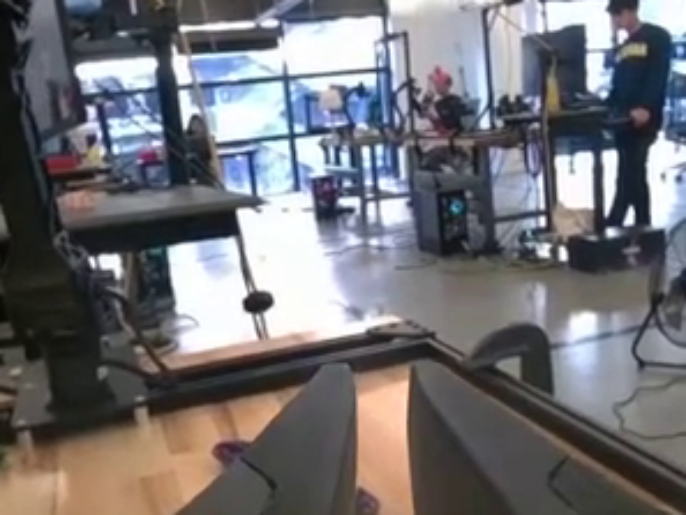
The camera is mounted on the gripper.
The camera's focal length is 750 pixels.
true distance the point at <585, 479> to the point at <326, 463>: 2.4 cm.
the point at <585, 479> camera depth: 7.1 cm.
the point at <624, 354> depth: 316.6 cm.
